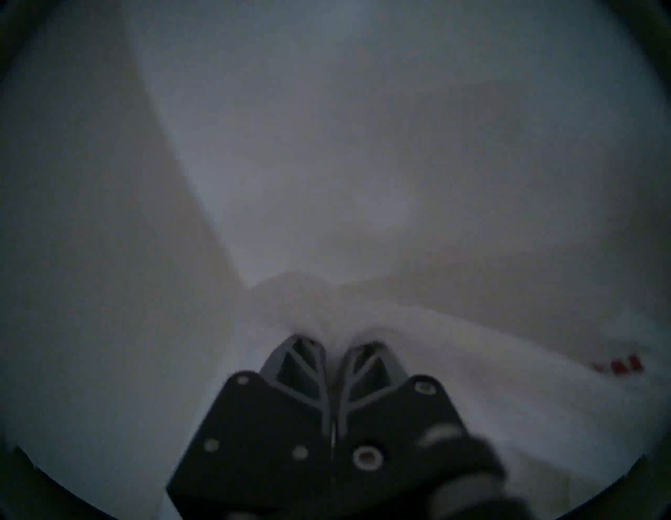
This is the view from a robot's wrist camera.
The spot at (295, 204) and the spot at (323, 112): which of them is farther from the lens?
the spot at (295, 204)
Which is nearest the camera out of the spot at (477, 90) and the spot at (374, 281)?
the spot at (477, 90)
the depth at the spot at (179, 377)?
30.1 centimetres
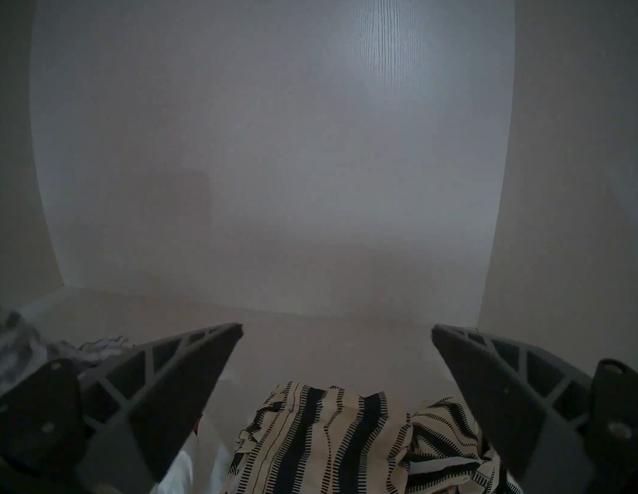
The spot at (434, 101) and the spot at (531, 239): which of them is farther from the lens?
the spot at (434, 101)
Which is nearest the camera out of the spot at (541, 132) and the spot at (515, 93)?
the spot at (541, 132)
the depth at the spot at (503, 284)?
39.5 centimetres
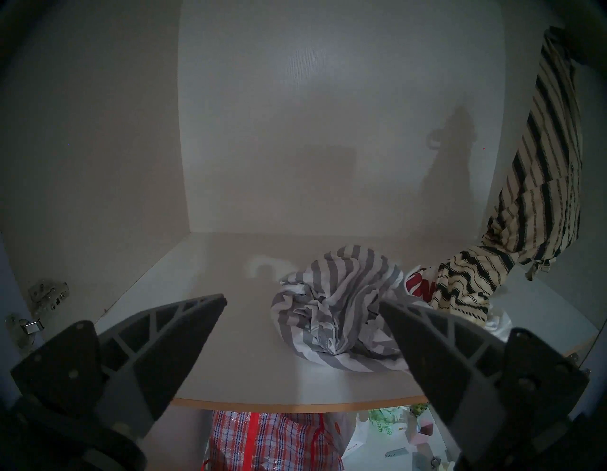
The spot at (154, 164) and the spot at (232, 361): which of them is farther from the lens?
the spot at (154, 164)
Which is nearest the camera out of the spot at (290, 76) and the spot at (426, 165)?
the spot at (290, 76)
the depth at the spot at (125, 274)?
39.6 centimetres
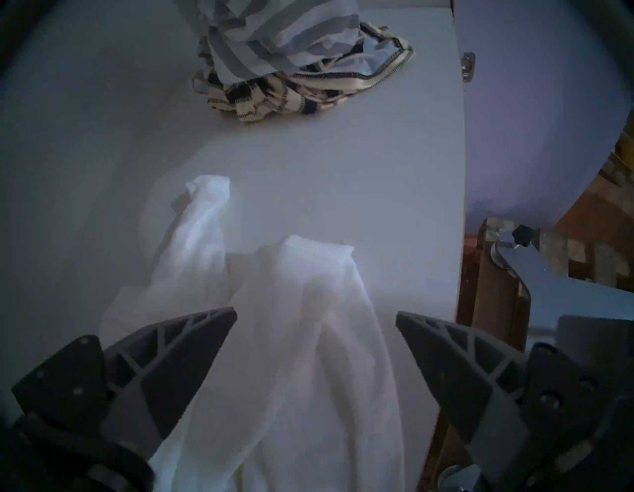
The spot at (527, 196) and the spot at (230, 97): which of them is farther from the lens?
the spot at (527, 196)
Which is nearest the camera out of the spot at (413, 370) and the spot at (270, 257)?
the spot at (413, 370)
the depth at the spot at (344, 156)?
21.5 centimetres
